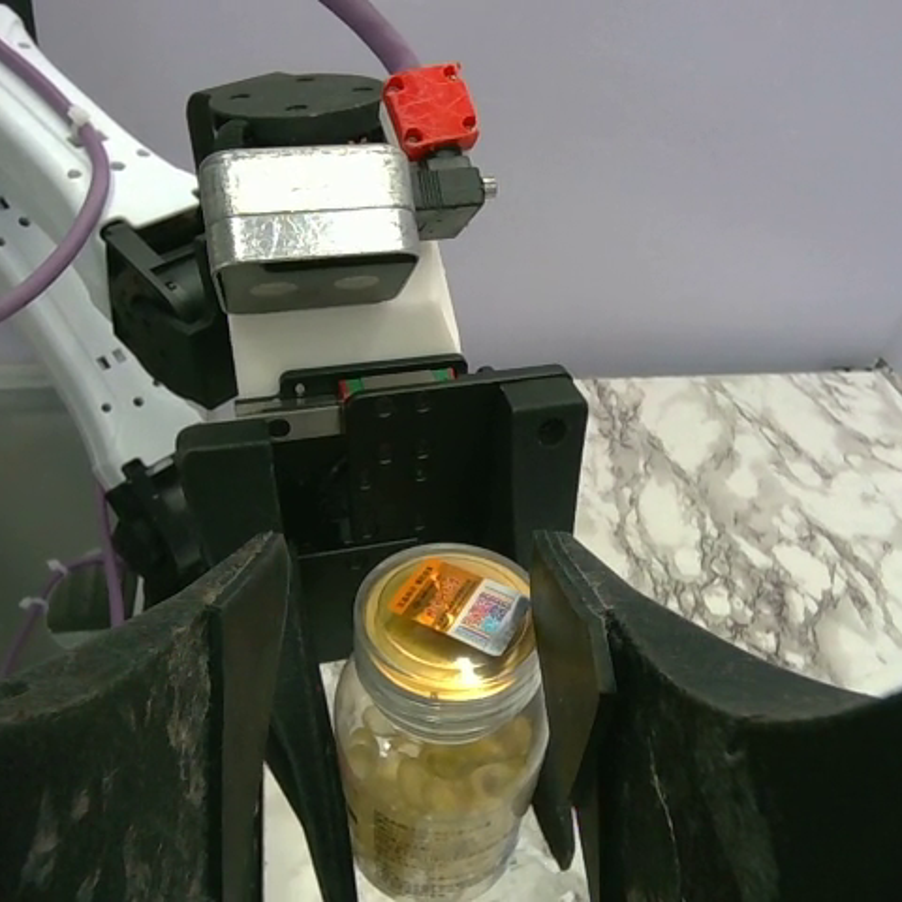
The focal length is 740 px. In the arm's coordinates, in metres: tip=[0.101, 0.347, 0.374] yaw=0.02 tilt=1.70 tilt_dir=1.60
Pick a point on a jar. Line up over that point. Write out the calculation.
Jar: pixel (442, 728)
Spot straight below the gripper: (405, 574)
Gap right in the picture ≈ 0.009 m
Gap up in the picture ≈ -0.028 m
Picture right, in the arm's axes = (cos(yaw), sin(yaw)) = (cos(0.02), sin(0.02)) = (1.000, 0.020)
Picture up, in the arm's axes = (-sin(yaw), cos(yaw)) = (-0.020, 1.000)
Move = gap right × picture right + gap up × picture up = 0.009 × (1.000, 0.020) + (-0.028) × (-0.020, 1.000) = (0.010, -0.028) m
Goal = tip + move = (0.101, 0.347) + (0.010, -0.028) = (0.111, 0.319) m
Length of the move = √(0.010² + (-0.028)²) = 0.030 m
Lined up before moving (within 0.02 m)? 0.030 ≥ 0.02, so no
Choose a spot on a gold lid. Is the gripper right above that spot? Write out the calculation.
Gold lid: pixel (425, 662)
Spot straight below the gripper: (405, 574)
Gap right in the picture ≈ 0.005 m
Gap up in the picture ≈ -0.020 m
Picture right, in the arm's axes = (cos(yaw), sin(yaw)) = (cos(0.02), sin(0.02)) = (1.000, 0.020)
Picture up, in the arm's axes = (-sin(yaw), cos(yaw)) = (-0.020, 1.000)
Move = gap right × picture right + gap up × picture up = 0.005 × (1.000, 0.020) + (-0.020) × (-0.020, 1.000) = (0.005, -0.020) m
Goal = tip + move = (0.101, 0.347) + (0.005, -0.020) = (0.106, 0.327) m
Length of the move = √(0.005² + (-0.020)²) = 0.021 m
Lined up (within 0.02 m)? 0.021 ≥ 0.02, so no
